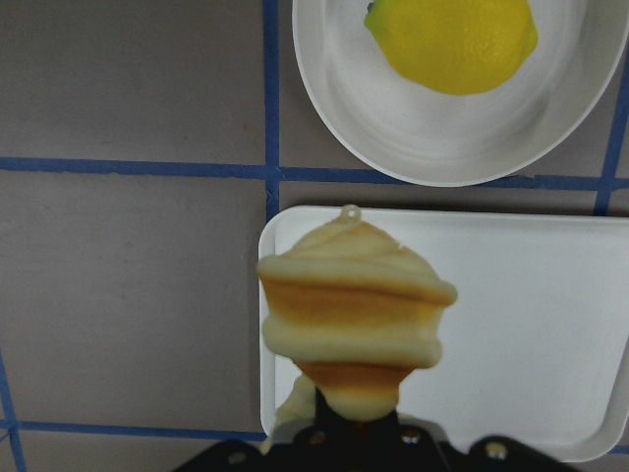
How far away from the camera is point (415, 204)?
335 millimetres

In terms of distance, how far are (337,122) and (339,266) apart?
7.36 inches

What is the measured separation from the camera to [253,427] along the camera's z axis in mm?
408

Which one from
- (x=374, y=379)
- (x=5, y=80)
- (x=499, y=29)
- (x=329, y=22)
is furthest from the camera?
(x=5, y=80)

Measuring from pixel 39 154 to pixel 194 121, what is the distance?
118mm

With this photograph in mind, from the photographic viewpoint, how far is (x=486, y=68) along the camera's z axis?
244mm

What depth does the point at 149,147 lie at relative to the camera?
32.7cm

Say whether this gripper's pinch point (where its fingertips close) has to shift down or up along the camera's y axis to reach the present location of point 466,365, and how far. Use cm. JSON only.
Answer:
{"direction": "down", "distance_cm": 4.9}

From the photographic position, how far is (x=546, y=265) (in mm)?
346

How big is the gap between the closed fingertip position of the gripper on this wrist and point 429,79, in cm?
18.5

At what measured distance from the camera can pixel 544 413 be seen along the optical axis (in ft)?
1.278

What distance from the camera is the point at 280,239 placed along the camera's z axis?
0.345 m

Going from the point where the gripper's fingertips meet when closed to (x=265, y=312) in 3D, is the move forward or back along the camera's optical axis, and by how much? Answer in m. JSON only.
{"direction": "forward", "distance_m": 0.184}

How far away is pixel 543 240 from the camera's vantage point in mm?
339

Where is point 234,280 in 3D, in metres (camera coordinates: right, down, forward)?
(-0.065, 0.035, 0.360)

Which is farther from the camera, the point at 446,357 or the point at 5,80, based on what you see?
the point at 446,357

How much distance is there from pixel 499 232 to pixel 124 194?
0.280 meters

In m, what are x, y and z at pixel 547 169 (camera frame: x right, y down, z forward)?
(0.164, -0.047, 0.324)

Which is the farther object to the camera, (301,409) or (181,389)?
(181,389)

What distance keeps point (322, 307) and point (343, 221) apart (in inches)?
1.32

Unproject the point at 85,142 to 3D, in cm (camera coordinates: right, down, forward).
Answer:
(-16.5, -6.7, 32.7)

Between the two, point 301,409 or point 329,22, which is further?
point 329,22

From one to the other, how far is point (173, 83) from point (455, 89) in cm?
18.5

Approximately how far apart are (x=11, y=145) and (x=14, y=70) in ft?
0.173

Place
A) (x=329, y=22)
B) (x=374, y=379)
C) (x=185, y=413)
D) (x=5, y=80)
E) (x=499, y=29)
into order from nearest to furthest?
(x=374, y=379) < (x=499, y=29) < (x=329, y=22) < (x=5, y=80) < (x=185, y=413)

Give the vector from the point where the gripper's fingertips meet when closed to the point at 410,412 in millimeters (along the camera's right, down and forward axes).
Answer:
(69, 95, 235)

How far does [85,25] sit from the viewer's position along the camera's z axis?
0.301 metres
